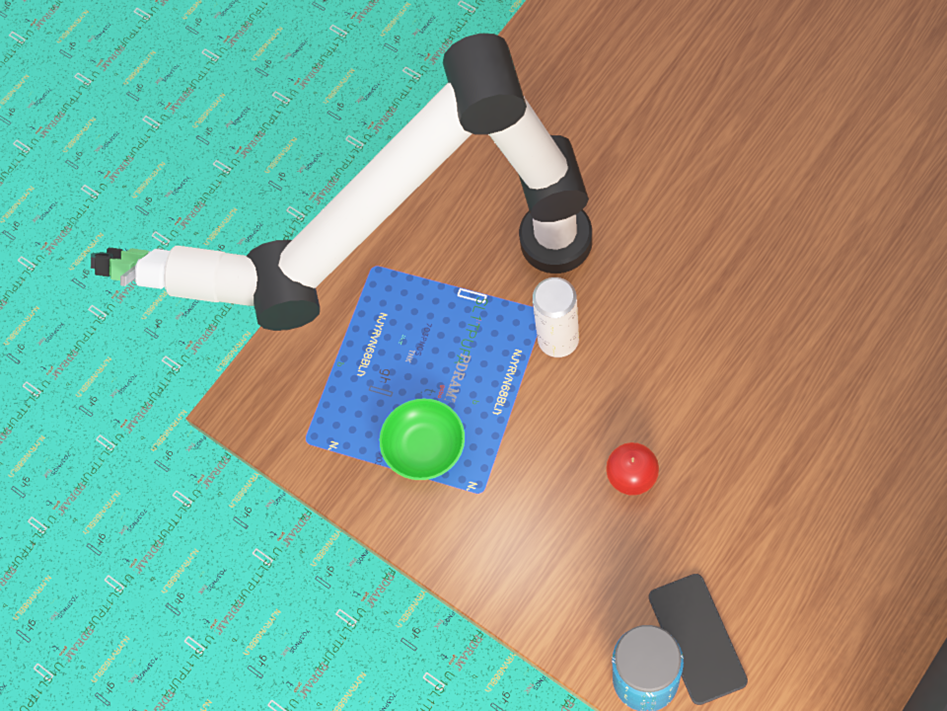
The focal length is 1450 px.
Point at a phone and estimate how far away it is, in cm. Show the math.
Location: (698, 639)
Edge pixels: (673, 581), (722, 696)
Span in the image = sqrt((722 - 673)**2 + (696 - 581)**2) = 125 px
Real span ~ 14.2 cm
Depth = focal length * real span / span in the image = 1450 * 14.2 / 125 = 164.7 cm
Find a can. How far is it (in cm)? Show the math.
Location: (556, 316)
Edge pixels: (535, 318), (577, 316)
Span in the image = sqrt((577 - 535)**2 + (318 - 316)**2) = 42 px
Real span ~ 5.1 cm
Depth = focal length * real span / span in the image = 1450 * 5.1 / 42 = 176.1 cm
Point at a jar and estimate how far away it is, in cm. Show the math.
Location: (646, 668)
Edge pixels: (613, 668), (682, 668)
Span in the image = 682 - 613 = 69 px
Real span ~ 7.4 cm
Depth = focal length * real span / span in the image = 1450 * 7.4 / 69 = 155.5 cm
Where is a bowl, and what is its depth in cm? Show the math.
Location: (421, 438)
Edge pixels: (380, 439), (464, 439)
Span in the image = 464 - 380 = 84 px
Real span ~ 10.5 cm
Depth = focal length * real span / span in the image = 1450 * 10.5 / 84 = 181.2 cm
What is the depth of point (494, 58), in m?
1.512
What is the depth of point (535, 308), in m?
1.742
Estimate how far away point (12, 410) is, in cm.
262.5
